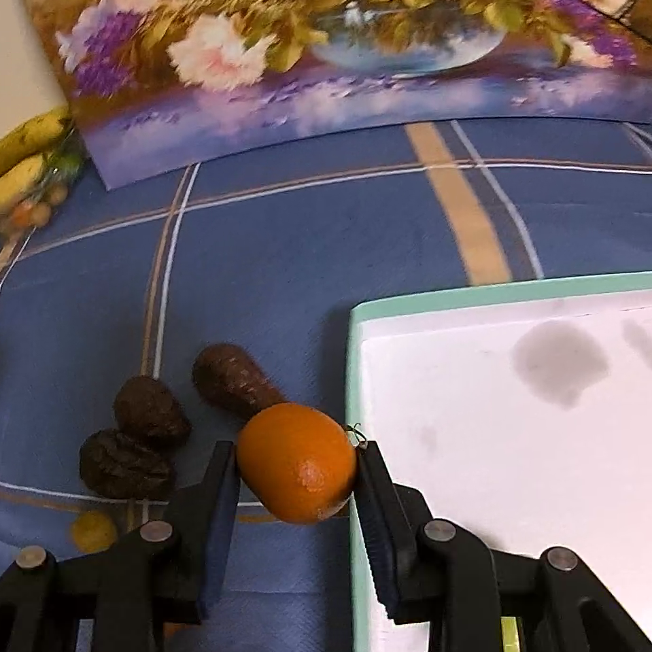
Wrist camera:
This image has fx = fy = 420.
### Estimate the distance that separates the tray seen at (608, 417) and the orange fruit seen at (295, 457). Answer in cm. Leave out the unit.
18

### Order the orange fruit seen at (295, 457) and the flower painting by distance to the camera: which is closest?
orange fruit

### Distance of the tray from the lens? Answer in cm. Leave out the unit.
17

